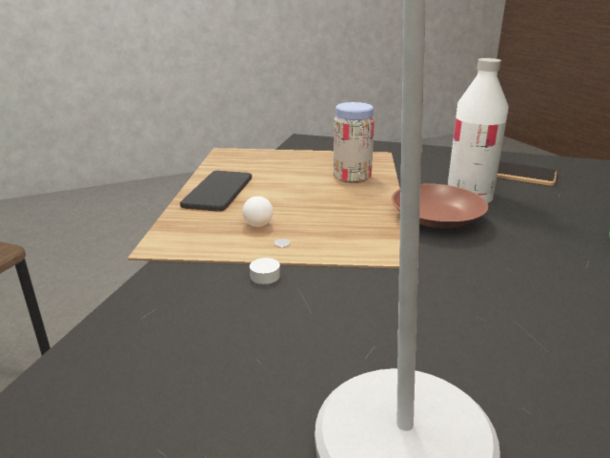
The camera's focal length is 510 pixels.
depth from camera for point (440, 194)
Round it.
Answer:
74 cm
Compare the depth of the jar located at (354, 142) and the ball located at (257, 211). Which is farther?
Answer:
the jar
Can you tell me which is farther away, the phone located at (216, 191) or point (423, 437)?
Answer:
the phone located at (216, 191)
